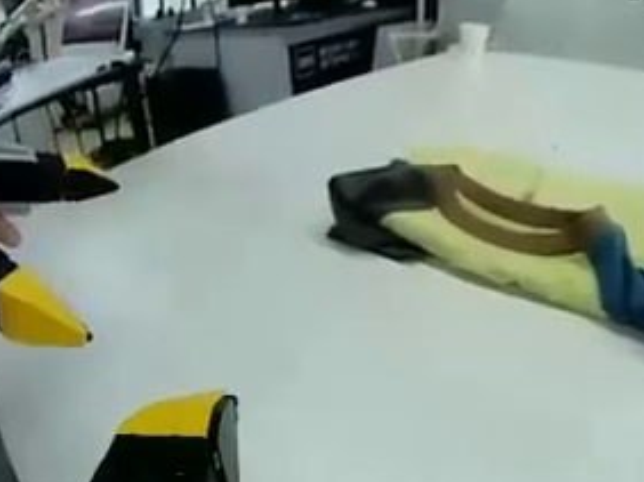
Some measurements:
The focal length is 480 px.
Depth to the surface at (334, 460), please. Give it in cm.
21.7 centimetres
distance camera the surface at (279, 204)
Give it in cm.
46.4 centimetres
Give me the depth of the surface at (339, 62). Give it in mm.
2380 millimetres
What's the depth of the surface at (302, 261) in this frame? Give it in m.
0.373 metres
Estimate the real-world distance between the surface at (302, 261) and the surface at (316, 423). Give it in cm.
15.6 centimetres
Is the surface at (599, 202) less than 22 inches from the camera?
yes
